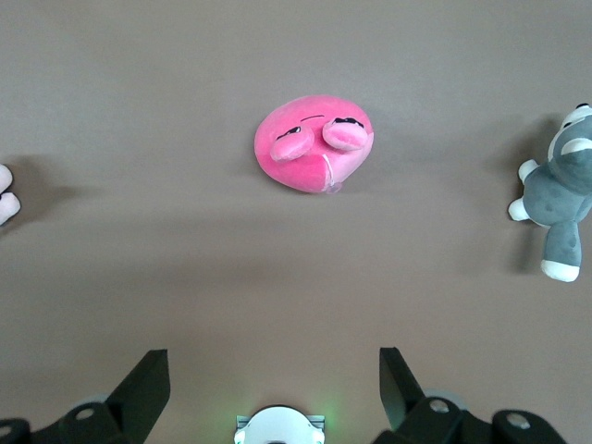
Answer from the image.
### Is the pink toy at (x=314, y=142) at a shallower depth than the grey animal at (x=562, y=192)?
Yes.

